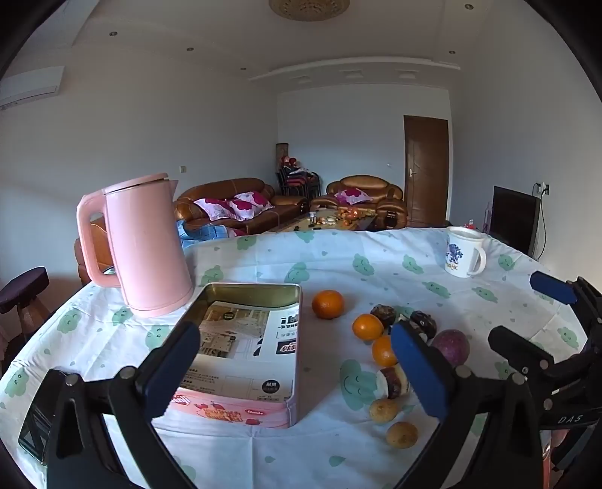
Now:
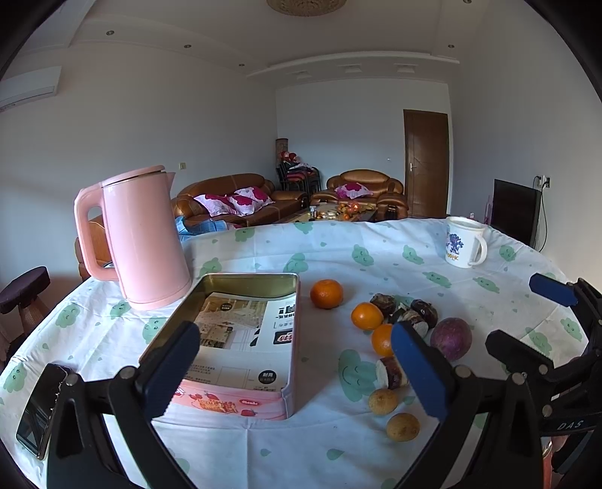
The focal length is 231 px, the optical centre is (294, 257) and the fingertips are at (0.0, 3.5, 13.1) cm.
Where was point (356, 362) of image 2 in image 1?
[357, 371]
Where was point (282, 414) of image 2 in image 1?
[286, 422]
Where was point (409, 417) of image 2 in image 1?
[408, 425]
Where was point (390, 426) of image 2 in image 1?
[390, 434]
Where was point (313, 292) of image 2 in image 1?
[315, 302]
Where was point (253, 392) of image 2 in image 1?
[258, 402]
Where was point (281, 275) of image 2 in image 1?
[284, 286]
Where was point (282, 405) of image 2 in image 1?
[286, 414]
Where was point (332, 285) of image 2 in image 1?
[333, 296]
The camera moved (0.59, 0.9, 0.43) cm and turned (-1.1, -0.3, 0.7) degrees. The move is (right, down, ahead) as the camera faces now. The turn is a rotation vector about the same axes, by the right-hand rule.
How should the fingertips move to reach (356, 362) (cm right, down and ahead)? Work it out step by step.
Match in image 1: (357, 371)
Lens distortion: too large to triangulate
Depth ≈ 22.8 cm
Right of the camera ≈ 6.8 cm
Down from the camera ≈ 11.5 cm
Offset = (right, down, depth) - fingertips = (6.8, 11.5, 22.8) - (0.0, 3.5, 13.1) = (6.8, 8.0, 9.7) cm
Is that point where the fingertips would close? no
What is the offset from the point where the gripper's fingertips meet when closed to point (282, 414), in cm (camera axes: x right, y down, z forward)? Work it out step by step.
Match in image 1: (286, 422)
Lens distortion: too large to triangulate
Depth ≈ 16.4 cm
Right of the camera ≈ -1.0 cm
Down from the camera ≈ 13.4 cm
Offset = (right, down, depth) - fingertips = (-1.0, 13.4, 16.4) - (0.0, 3.5, 13.1) = (-1.0, 9.9, 3.3) cm
Is that point where the fingertips would close? no
